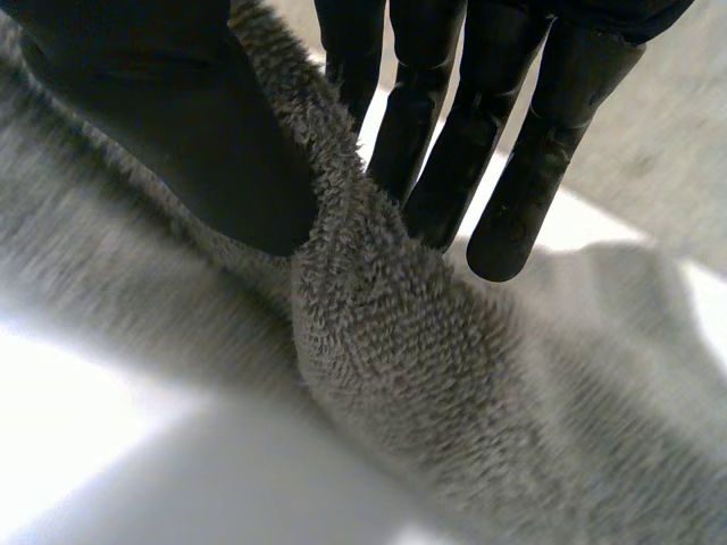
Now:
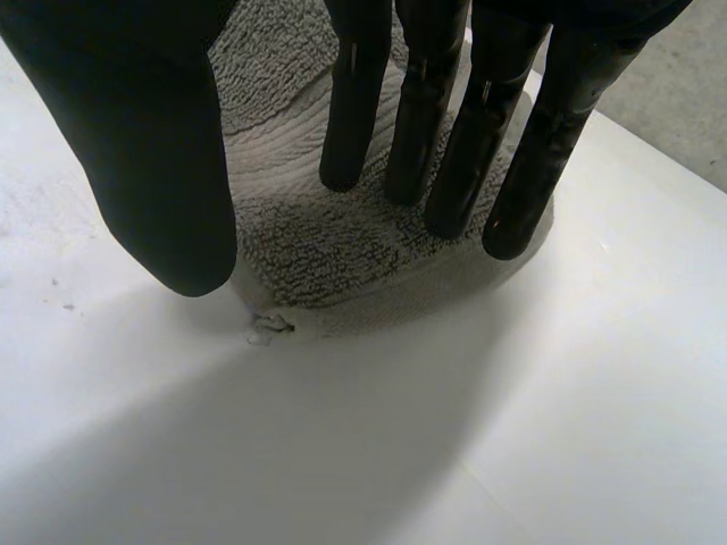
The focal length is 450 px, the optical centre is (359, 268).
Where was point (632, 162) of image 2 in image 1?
[698, 291]
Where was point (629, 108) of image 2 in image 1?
[675, 233]
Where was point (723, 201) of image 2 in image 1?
out of view
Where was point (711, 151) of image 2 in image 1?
out of view
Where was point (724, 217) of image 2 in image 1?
out of view
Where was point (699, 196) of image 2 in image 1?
out of view
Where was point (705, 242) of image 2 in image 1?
out of view
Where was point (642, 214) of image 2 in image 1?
out of view
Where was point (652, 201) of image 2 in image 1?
out of view
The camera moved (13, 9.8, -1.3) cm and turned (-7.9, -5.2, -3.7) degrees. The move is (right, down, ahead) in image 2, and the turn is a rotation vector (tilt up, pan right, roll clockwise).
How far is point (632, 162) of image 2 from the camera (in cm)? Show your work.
Same point in image 1: (698, 291)
Lens distortion: small
With the camera's turn undone = (698, 291) rotated by (7.9, 5.2, 3.7) degrees = (766, 253)
Shift in x = 766 − 632 = 134 px
Pixels from centre = 766 − 359 = 407 px
Depth = (focal length × move right − pixels from centre × move ahead) / shift = (450 × 13 − 407 × (-1.3)) / 134 = (5850 − (-529.1)) / 134 = 6379.1 / 134 = 47.6 cm
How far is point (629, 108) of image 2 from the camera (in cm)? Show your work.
Same point in image 1: (675, 233)
Lens distortion: small
With the camera's turn undone = (675, 233) rotated by (7.9, 5.2, 3.7) degrees = (751, 189)
Shift in x = 751 − 629 = 122 px
Pixels from centre = 751 − 359 = 392 px
Depth = (focal length × move right − pixels from centre × move ahead) / shift = (450 × 13 − 392 × (-1.3)) / 122 = (5850 − (-509.6)) / 122 = 6359.6 / 122 = 52.1 cm
